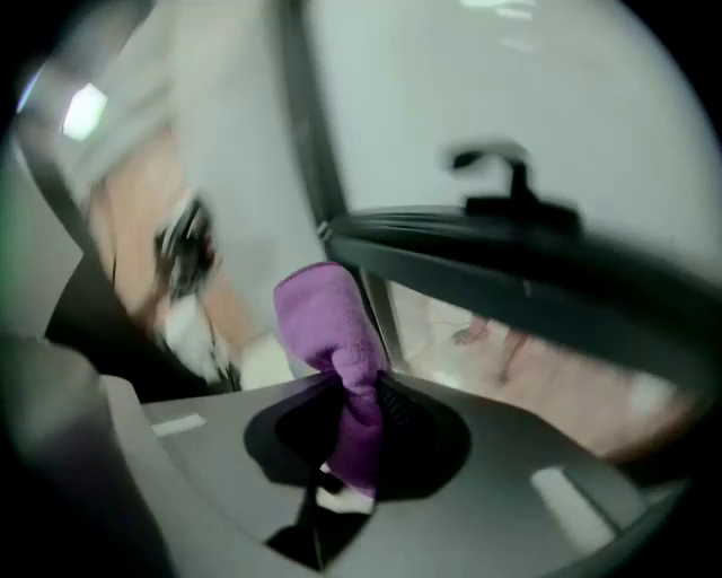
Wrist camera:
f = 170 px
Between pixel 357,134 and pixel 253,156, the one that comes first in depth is pixel 357,134.
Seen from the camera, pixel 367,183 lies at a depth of 13.5in.
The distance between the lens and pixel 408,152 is 9.1in.
